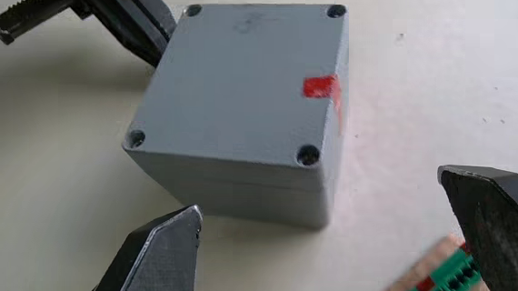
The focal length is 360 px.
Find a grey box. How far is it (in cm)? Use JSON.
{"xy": [237, 126], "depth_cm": 11.8}
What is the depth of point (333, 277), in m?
0.143
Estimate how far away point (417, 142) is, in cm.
16.6
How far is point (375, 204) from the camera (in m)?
0.155
